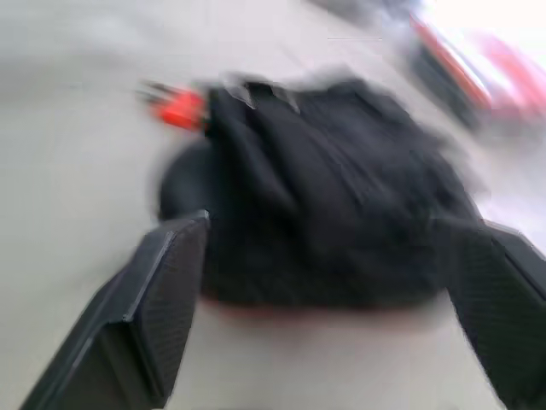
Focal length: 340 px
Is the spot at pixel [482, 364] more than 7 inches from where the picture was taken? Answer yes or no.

No

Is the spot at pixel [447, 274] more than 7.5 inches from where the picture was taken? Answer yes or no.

No

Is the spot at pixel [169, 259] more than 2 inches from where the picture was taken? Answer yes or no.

Yes

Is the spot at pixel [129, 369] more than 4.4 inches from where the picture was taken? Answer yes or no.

No

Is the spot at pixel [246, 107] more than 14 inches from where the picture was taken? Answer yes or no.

No

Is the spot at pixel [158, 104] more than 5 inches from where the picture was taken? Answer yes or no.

Yes

